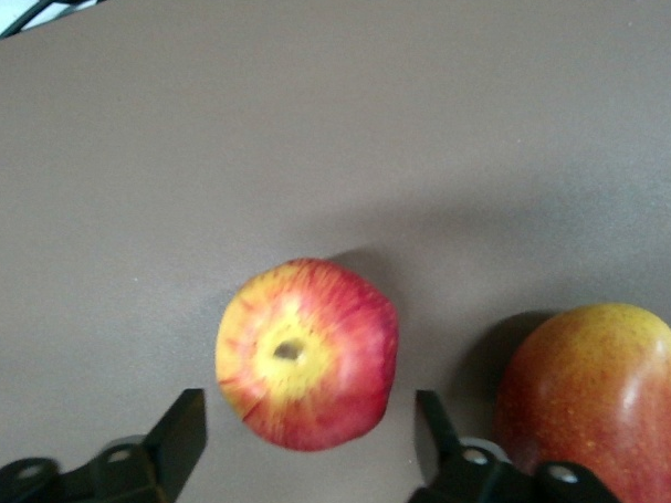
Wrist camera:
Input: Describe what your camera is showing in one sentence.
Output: Two red and yellow fruits, at least one of which looks like an apple, sit on a plain grey surface, with the black fingers of my gripper at the bottom of the view.
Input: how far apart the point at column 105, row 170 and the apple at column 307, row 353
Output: 6.1 in
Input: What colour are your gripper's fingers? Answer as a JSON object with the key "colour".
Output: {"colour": "black"}
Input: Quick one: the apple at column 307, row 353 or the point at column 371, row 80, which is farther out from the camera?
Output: The point at column 371, row 80
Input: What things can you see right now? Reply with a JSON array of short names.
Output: ["apple", "red and yellow fruit", "black gripper fingers", "grey surface"]
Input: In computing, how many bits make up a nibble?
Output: Four bits
